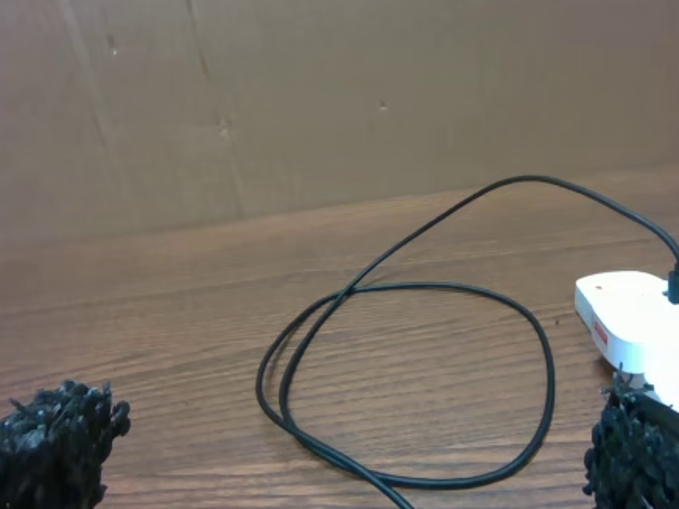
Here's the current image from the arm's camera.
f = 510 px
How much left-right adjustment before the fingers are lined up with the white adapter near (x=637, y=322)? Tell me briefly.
Probably 16.1 centimeters right.
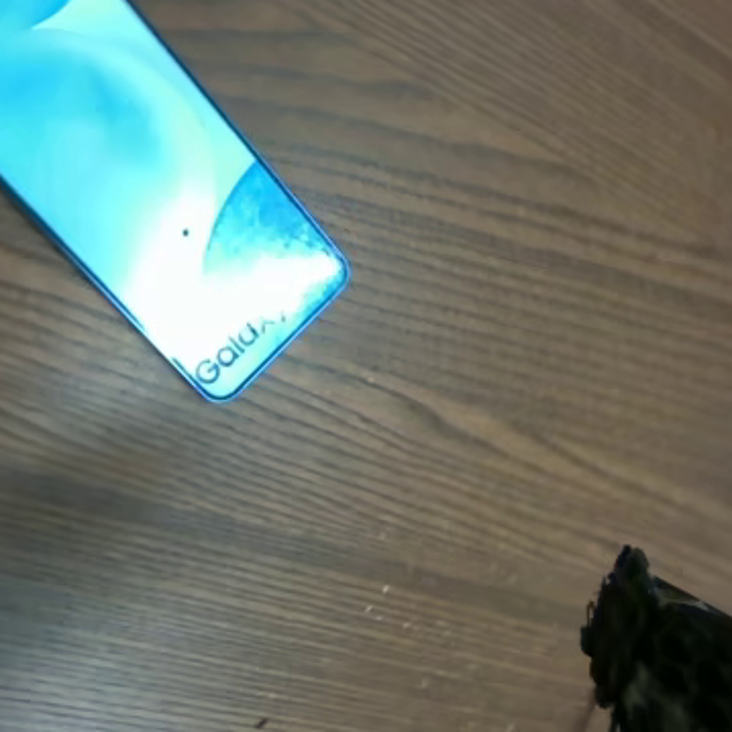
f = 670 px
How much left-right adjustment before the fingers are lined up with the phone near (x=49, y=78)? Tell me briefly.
Probably 7.9 centimeters left.
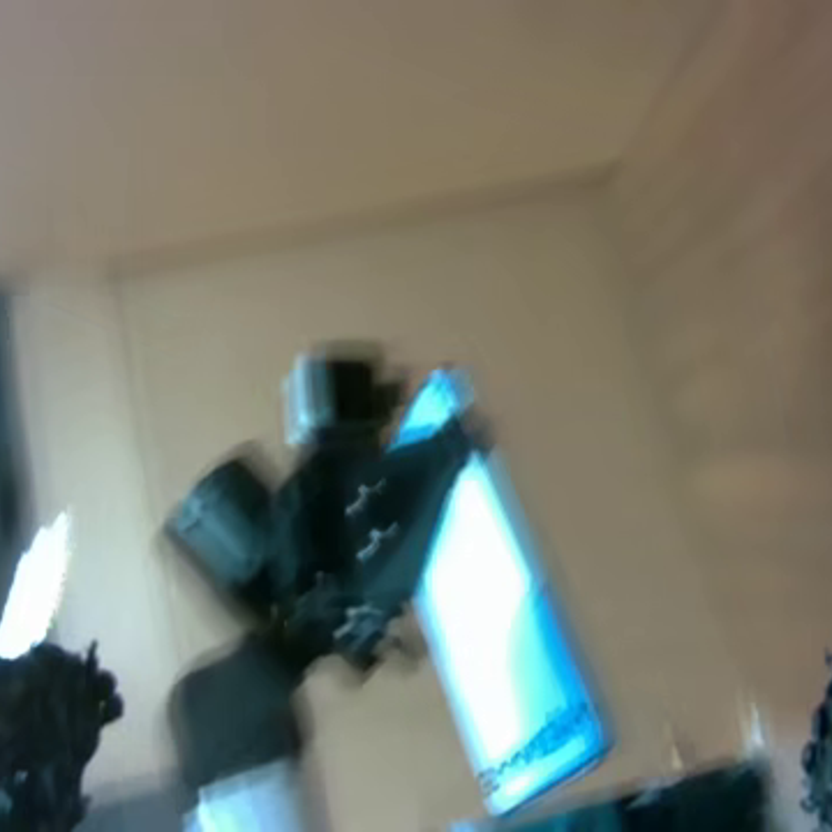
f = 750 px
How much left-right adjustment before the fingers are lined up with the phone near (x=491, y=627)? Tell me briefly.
Probably 0.8 centimeters right.
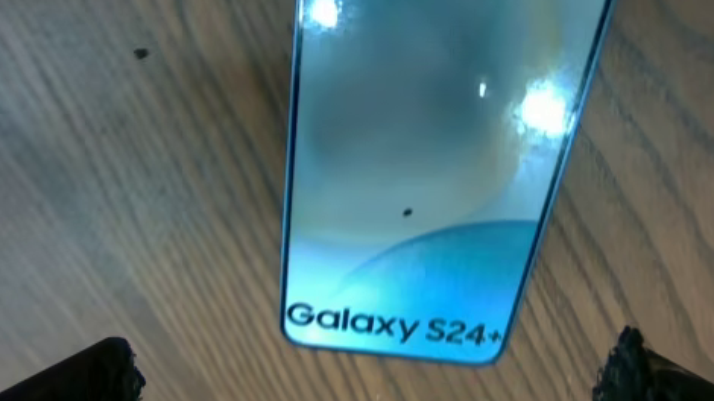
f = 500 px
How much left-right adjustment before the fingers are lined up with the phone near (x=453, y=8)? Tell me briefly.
Probably 1.9 centimeters right.
